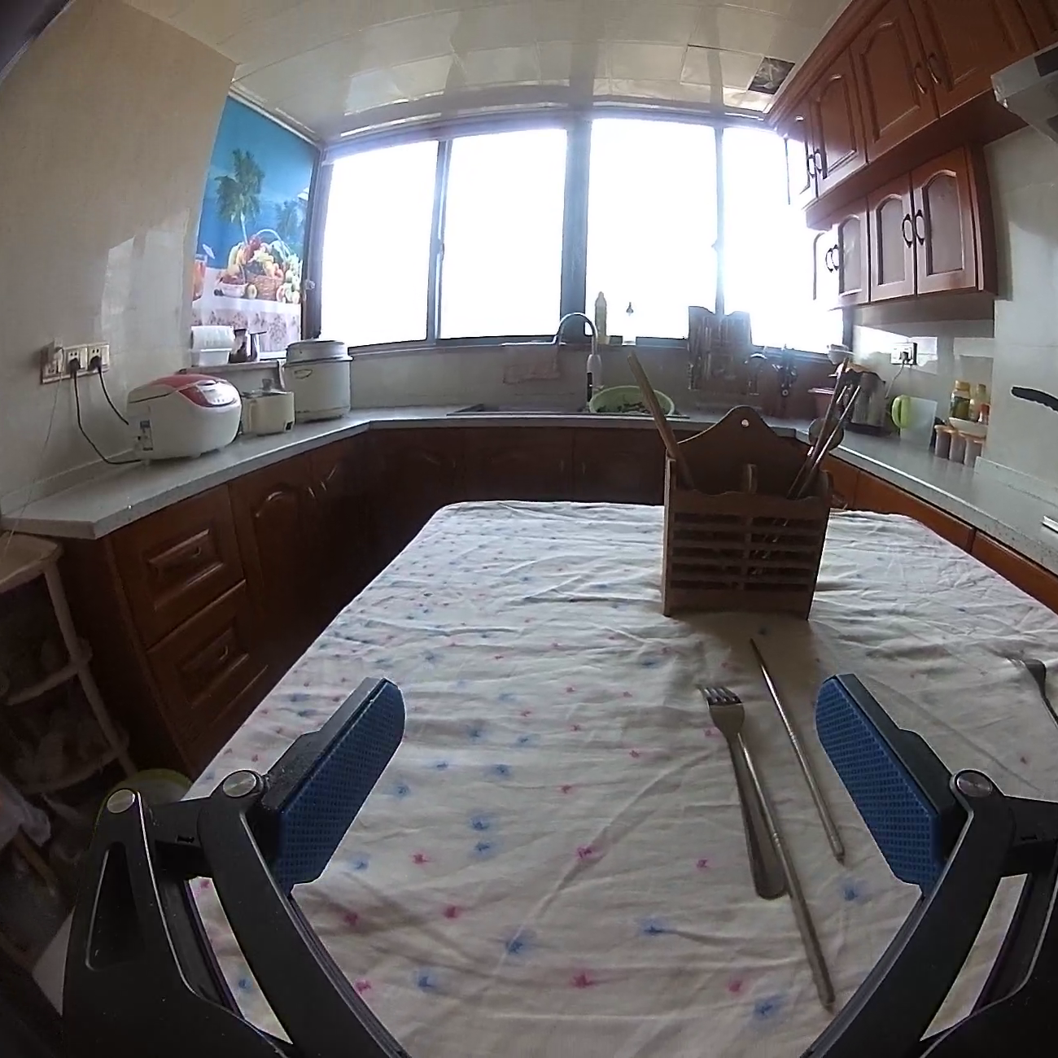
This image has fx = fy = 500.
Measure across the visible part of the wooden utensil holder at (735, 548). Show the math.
Actual span ~ 19.0 cm
Opposite edges: (744, 610), (749, 408)
Apparent span = sqrt((749 - 744)**2 + (610 - 408)**2) = 202 px
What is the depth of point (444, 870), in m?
0.19
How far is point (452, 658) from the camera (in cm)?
36.4
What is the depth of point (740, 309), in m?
2.10
